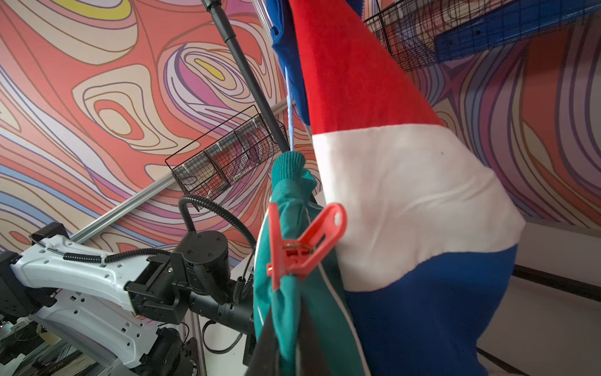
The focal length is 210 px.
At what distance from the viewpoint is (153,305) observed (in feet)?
0.99

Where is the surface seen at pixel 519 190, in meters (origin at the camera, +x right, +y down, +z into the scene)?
(0.495, 0.005, 0.453)

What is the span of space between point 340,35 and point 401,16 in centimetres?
44.9

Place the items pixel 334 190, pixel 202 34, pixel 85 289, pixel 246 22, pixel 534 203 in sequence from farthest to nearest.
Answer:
1. pixel 246 22
2. pixel 202 34
3. pixel 534 203
4. pixel 85 289
5. pixel 334 190

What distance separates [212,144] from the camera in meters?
0.71

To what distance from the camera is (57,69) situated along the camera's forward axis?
1.770ft

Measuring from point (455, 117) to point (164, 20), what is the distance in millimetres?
833

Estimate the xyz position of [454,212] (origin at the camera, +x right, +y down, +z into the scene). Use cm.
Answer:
(7.6, 1.1, 9.7)

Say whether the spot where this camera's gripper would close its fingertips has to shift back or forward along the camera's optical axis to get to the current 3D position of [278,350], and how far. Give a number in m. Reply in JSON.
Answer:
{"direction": "back", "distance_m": 0.034}

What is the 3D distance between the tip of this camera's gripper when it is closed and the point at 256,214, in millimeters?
789

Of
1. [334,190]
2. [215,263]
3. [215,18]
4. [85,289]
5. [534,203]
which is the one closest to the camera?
[334,190]

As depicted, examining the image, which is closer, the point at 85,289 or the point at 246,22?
the point at 85,289

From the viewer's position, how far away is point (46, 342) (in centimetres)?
88.5

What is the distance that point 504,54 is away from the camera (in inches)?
14.60

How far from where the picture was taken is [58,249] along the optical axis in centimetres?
32.6

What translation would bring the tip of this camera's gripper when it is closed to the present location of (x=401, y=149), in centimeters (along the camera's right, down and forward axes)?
(5.3, -6.8, 0.6)

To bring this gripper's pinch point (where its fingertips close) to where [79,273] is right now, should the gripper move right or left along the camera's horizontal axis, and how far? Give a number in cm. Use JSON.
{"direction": "left", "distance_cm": 31.3}

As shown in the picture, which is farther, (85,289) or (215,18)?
(215,18)

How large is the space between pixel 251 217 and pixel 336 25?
0.80 metres

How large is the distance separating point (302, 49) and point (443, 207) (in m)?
0.10

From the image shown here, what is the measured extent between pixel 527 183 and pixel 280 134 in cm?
52.8

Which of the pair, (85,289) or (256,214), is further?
(256,214)

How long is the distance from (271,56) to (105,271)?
2.562 feet

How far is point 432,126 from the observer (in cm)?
10.4

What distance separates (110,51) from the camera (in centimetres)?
58.2

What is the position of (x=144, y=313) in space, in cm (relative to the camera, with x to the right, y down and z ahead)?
(-21.8, 17.5, 31.4)

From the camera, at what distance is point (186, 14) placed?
0.65 m
